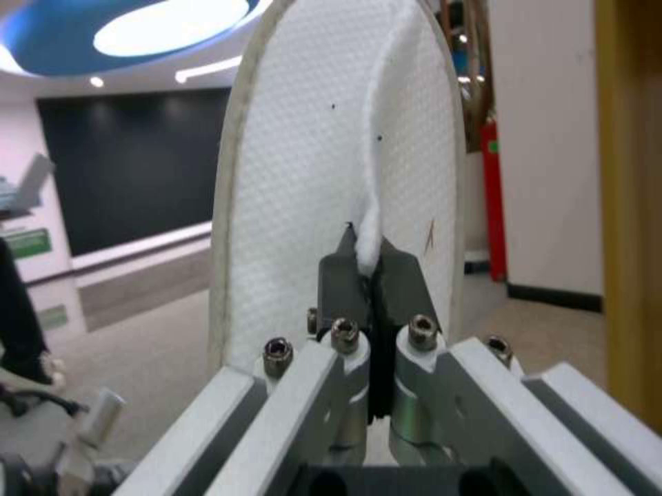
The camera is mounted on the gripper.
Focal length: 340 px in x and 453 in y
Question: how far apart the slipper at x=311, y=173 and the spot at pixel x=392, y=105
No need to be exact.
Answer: 4 centimeters

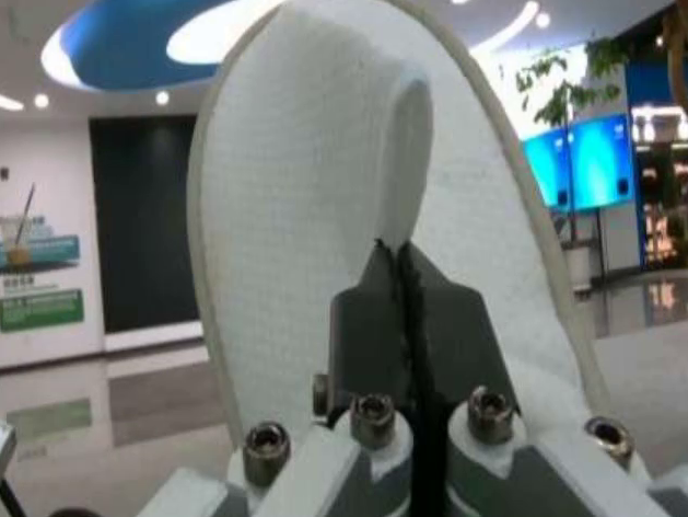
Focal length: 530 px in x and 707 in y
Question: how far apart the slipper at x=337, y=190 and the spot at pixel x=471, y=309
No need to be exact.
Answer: 5 centimeters

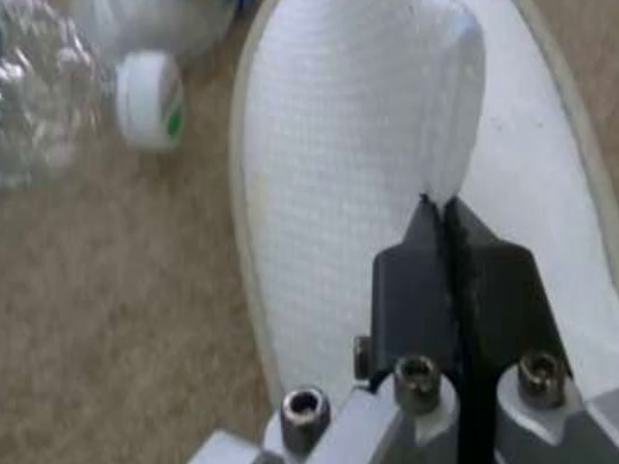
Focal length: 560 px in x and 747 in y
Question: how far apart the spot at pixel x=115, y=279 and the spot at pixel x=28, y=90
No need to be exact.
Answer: 9 centimeters

